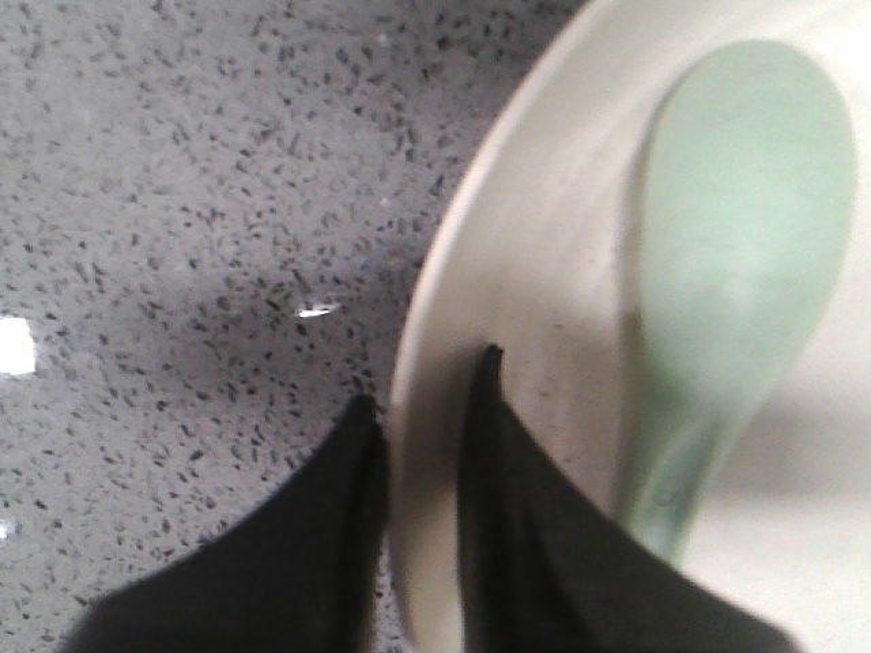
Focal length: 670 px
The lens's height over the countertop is thirteen centimetres.
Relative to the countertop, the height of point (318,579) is eight centimetres.
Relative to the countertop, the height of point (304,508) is six centimetres.
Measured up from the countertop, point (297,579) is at eight centimetres.
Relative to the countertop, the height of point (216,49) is zero centimetres.
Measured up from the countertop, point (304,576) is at eight centimetres.
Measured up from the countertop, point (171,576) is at eight centimetres.
